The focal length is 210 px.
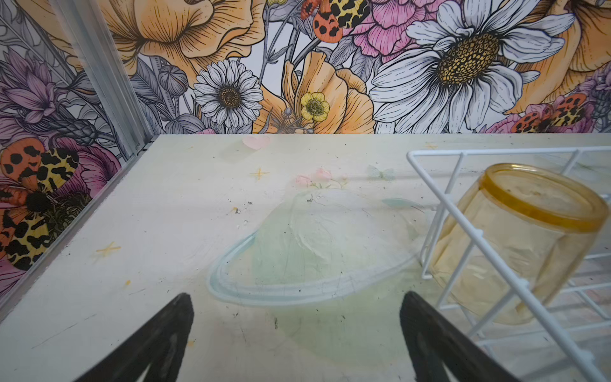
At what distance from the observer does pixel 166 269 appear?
0.709 feet

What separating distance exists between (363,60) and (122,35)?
40.8cm

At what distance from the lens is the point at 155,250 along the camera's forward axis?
0.232m

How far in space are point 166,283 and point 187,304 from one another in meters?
0.144

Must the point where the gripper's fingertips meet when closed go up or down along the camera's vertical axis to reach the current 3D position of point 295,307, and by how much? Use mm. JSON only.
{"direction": "down", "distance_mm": 53}

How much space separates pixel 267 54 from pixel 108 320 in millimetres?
389

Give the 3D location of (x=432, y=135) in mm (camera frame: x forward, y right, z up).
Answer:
(446, 281, 94)

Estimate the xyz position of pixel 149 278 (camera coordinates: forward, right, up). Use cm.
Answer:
(20.9, -14.4, -8.6)

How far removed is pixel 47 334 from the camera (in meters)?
0.173

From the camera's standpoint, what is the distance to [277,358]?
166 millimetres

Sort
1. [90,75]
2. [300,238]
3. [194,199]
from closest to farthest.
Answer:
1. [300,238]
2. [194,199]
3. [90,75]

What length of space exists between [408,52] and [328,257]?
0.370 meters

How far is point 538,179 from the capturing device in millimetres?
151

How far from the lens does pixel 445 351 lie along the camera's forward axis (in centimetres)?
7.0

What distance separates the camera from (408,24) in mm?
360

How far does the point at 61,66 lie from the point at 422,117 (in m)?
0.618

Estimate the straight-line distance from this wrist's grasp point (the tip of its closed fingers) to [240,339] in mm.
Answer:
114

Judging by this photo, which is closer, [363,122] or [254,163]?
[254,163]

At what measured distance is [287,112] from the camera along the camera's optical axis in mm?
440

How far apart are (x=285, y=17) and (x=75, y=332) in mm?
434

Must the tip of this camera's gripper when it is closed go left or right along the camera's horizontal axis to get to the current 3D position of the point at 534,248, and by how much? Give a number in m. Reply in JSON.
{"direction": "right", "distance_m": 0.137}

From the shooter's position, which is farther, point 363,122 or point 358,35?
point 363,122

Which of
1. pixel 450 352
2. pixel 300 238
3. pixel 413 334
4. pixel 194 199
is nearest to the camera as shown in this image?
pixel 450 352

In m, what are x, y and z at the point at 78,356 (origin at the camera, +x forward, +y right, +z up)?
(0.163, -0.166, -0.123)

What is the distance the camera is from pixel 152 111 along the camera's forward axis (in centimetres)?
42.4

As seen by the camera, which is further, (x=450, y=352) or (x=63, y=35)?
(x=63, y=35)

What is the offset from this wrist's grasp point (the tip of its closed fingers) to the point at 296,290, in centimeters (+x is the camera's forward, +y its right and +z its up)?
(10.9, 0.0, -4.4)
